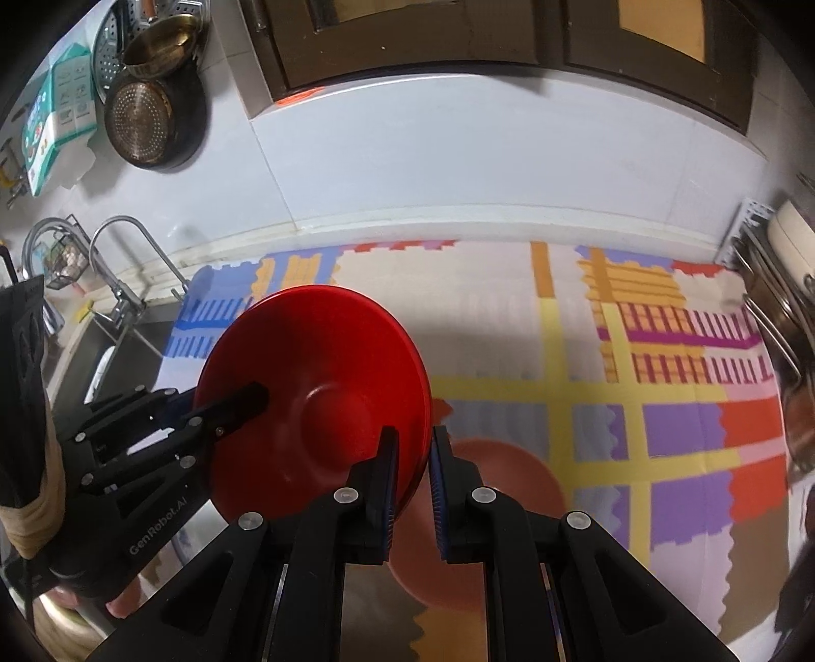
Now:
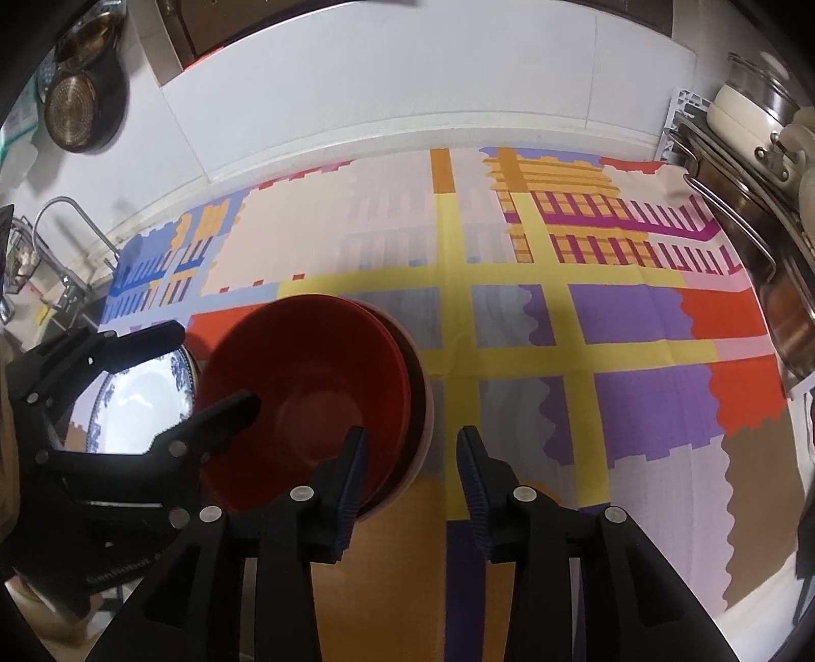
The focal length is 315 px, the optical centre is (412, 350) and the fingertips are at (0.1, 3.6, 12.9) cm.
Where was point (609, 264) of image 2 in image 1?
[673, 383]
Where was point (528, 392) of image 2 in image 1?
[605, 498]
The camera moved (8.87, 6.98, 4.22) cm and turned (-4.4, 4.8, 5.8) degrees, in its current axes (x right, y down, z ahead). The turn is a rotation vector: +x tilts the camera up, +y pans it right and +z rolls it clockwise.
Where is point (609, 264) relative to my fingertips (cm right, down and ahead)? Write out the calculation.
Same point in image 1: (673, 383)
Lens distortion: too large to triangulate
Estimated depth: about 25.0 cm
Right of the camera: about 18.9 cm
Down from the camera: about -8.2 cm
From the fingertips = (right, down, depth) - fingertips = (18.9, -8.2, 25.0) - (0.1, 3.6, 12.9) = (18.8, -11.8, 12.1) cm
Between the fingers? no
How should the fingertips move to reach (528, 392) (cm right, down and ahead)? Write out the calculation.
Same point in image 1: (605, 498)
Lens distortion: too large to triangulate
Estimated depth: about 20.6 cm
Right of the camera: about 8.1 cm
Down from the camera: about 2.9 cm
From the fingertips = (right, down, depth) - fingertips = (8.1, 2.9, 20.6) - (0.1, 3.6, 12.9) = (8.0, -0.7, 7.7) cm
Between the fingers? no
